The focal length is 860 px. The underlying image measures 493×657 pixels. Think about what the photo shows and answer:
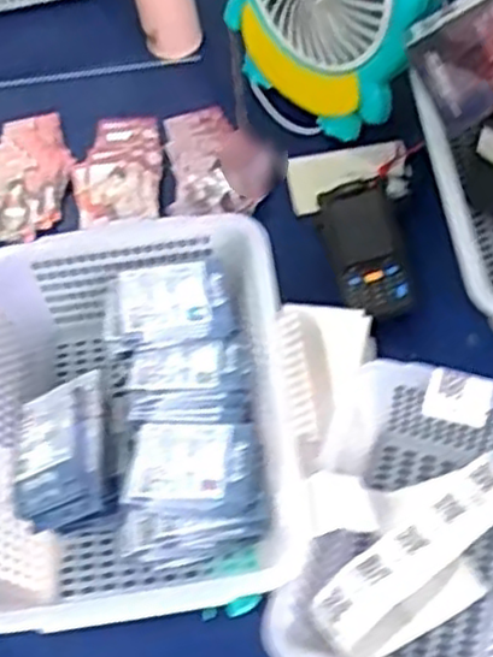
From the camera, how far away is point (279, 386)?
75.5 centimetres

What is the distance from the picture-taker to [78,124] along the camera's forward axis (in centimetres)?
110.4

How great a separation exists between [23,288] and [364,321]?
32.1 cm

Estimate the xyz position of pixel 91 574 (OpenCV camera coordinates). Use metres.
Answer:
(-0.136, 0.218, 0.747)

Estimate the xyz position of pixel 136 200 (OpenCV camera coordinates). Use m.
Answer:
(-0.116, -0.134, 0.956)

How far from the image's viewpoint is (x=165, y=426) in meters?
0.740

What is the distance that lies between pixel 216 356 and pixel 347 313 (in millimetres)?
143

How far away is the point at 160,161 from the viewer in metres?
0.992

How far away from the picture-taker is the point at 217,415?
2.401 ft

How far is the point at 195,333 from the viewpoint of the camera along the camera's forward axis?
0.768 m

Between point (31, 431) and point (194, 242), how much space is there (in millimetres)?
226

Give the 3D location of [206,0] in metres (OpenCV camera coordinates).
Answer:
(-0.043, -0.368, 1.036)

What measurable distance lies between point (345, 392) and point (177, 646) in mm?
260

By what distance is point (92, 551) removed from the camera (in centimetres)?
74.8

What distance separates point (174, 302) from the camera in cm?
77.7

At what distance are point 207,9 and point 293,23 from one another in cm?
15.7

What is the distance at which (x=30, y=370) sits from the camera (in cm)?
85.7
